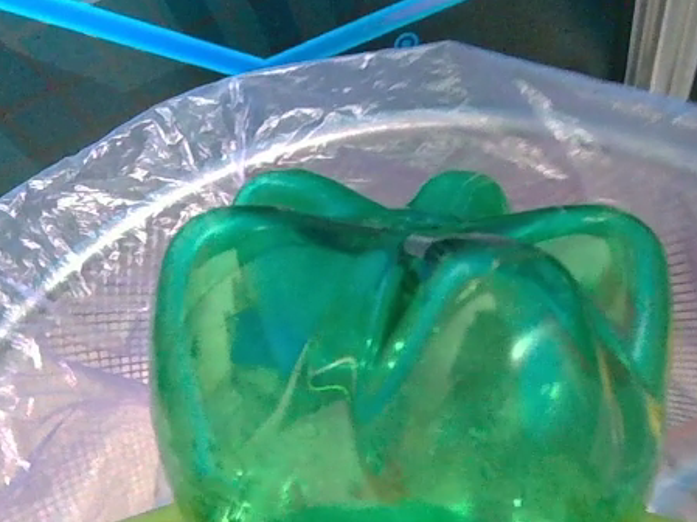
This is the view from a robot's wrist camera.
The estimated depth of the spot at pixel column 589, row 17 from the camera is 43.9 cm.
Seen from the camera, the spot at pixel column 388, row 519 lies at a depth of 6.4 cm.
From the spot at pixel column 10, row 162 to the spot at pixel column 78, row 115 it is 5.7 cm.
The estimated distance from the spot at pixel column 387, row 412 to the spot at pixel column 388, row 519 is 1.2 cm.
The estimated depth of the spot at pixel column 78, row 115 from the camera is 39.2 cm.
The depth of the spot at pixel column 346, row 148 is 17.2 cm.
